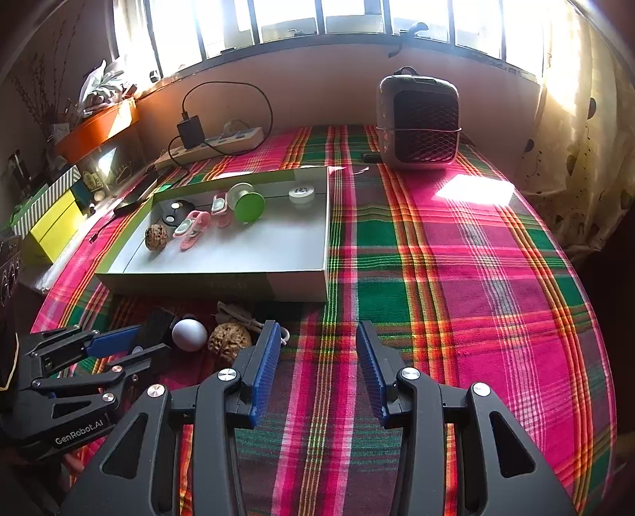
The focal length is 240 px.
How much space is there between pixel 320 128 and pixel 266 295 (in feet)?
1.430

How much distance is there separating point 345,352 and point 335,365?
0.011 meters

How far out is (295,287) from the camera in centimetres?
16.5

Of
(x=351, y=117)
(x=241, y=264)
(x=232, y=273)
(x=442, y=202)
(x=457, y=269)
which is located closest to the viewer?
(x=232, y=273)

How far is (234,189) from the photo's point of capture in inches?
9.58

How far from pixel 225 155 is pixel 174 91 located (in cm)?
28.8

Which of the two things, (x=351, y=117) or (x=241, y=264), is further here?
(x=351, y=117)

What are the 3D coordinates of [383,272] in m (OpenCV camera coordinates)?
(0.054, 0.005, 0.188)

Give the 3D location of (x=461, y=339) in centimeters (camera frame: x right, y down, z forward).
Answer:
(10.1, 5.1, 14.3)

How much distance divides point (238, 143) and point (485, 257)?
442 mm

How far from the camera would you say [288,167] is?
33.2 cm

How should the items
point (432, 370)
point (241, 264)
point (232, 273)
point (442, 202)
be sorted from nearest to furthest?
point (432, 370) → point (232, 273) → point (241, 264) → point (442, 202)

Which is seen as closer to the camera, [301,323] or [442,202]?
[301,323]

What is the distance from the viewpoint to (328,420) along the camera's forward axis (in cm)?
12.2

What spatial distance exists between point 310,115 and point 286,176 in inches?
12.75

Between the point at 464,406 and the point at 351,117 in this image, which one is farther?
the point at 351,117

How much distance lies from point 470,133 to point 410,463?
2.053 feet

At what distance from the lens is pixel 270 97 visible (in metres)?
0.446

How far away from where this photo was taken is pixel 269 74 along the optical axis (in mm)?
404

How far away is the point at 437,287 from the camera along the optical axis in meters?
0.174

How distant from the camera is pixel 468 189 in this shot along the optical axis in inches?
10.42

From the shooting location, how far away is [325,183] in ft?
0.851

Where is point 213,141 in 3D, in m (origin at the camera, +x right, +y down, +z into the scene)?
(-0.216, -0.265, 0.436)
